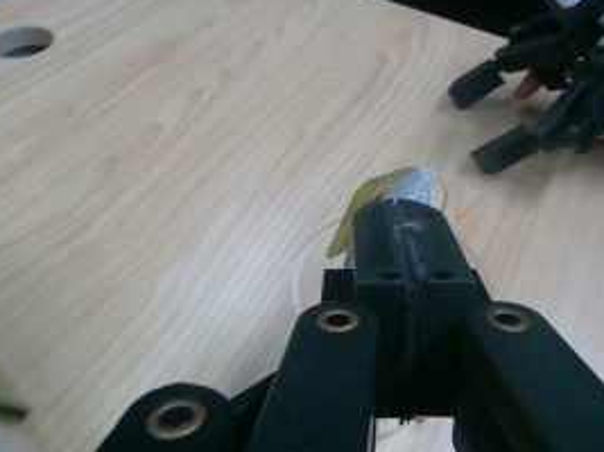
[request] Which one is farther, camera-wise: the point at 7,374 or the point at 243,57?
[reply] The point at 243,57.
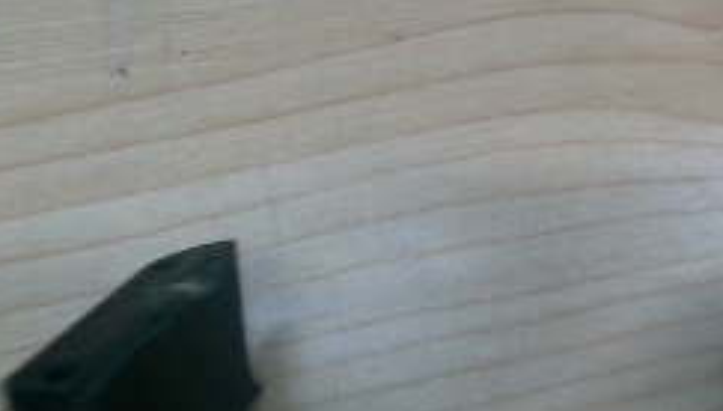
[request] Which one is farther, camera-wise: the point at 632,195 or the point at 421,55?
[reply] The point at 421,55.
